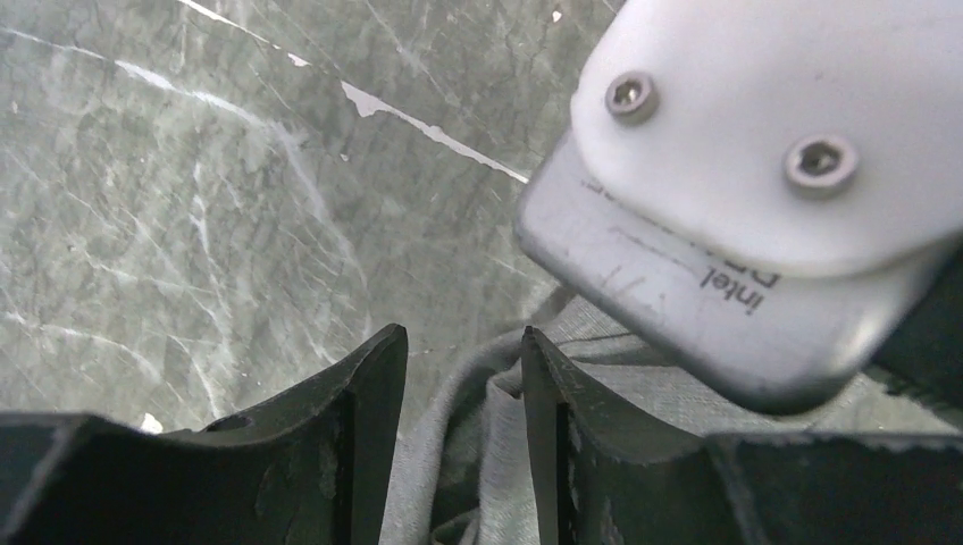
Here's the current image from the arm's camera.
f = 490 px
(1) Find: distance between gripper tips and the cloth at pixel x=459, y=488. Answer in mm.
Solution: Around 93mm, I'd say.
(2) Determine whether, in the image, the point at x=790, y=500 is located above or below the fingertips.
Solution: The point at x=790, y=500 appears below the fingertips in the image.
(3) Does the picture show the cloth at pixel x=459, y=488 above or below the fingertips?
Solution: The cloth at pixel x=459, y=488 appears below the fingertips in the picture.
